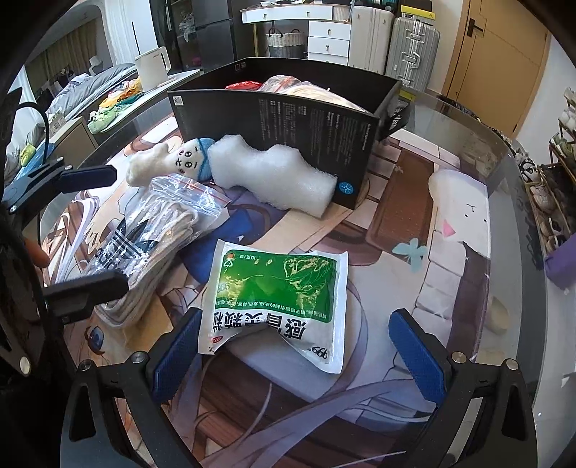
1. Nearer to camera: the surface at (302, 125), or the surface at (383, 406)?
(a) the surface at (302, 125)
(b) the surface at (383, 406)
b
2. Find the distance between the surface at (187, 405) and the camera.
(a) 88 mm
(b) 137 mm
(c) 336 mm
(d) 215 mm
a
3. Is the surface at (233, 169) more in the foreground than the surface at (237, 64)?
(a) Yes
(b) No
a
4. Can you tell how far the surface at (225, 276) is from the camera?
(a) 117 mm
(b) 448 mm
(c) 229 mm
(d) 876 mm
a
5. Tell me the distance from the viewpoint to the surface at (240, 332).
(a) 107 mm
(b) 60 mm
a
